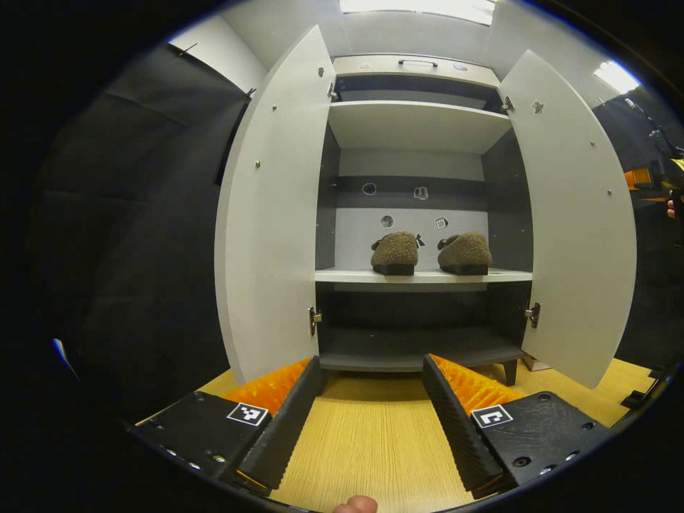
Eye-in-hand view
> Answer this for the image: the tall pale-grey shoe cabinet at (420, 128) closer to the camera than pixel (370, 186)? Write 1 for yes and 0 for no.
1
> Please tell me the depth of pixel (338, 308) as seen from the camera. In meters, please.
It's roughly 0.686m from the lens.
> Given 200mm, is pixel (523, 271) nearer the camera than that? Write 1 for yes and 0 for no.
0
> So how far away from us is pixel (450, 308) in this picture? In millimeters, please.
Approximately 622mm.
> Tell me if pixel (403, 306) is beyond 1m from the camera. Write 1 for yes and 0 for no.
0
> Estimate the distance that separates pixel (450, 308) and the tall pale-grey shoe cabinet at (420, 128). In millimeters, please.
roughly 599mm
